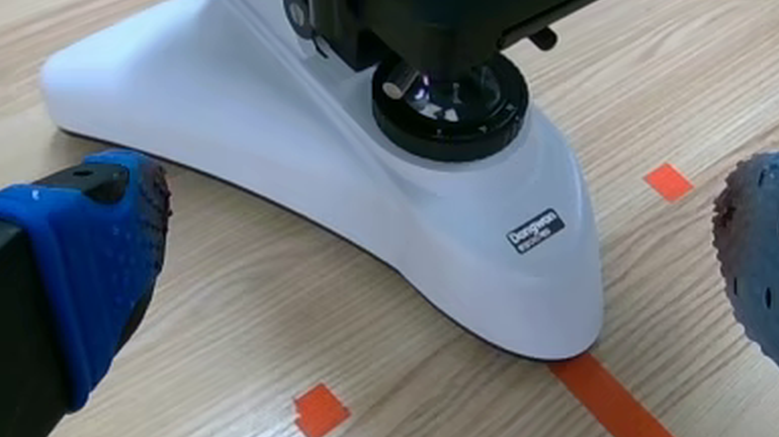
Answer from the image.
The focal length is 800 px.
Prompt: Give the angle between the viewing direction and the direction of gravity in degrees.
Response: 37°

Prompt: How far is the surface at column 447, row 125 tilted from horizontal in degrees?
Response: 28°

